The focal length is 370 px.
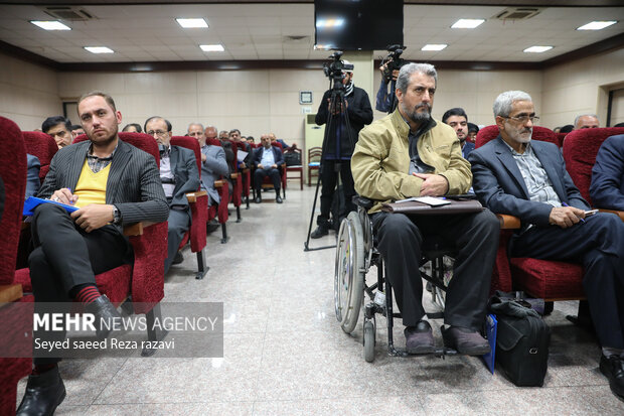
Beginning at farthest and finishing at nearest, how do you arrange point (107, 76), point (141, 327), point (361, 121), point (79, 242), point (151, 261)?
point (107, 76), point (361, 121), point (141, 327), point (151, 261), point (79, 242)

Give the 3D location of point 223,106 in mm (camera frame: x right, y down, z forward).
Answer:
(-2242, -2588, 9406)

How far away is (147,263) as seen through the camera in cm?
155

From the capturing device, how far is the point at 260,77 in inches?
367

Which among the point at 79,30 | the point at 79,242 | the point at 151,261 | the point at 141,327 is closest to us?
the point at 79,242

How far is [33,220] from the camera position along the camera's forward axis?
4.48ft

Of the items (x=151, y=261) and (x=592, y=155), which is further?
(x=592, y=155)

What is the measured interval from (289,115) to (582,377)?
877cm

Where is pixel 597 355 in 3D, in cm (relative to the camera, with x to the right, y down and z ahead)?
(122, 63, 158)

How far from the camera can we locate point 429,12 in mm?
6156

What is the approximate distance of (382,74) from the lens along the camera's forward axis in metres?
2.46

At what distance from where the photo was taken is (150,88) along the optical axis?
9.26 metres

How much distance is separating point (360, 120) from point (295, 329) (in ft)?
7.00

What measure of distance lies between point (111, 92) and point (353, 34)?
741cm

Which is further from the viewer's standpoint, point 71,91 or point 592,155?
point 71,91

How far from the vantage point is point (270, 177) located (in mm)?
6555

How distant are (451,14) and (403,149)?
5814 millimetres

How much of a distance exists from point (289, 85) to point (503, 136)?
8.10m

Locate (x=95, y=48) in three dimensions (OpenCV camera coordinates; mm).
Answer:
(-4650, -3410, 7922)

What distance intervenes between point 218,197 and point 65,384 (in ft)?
7.07

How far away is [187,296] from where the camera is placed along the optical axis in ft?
7.51

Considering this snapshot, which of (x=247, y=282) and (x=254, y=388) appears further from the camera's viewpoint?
(x=247, y=282)

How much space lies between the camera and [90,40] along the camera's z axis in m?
7.36
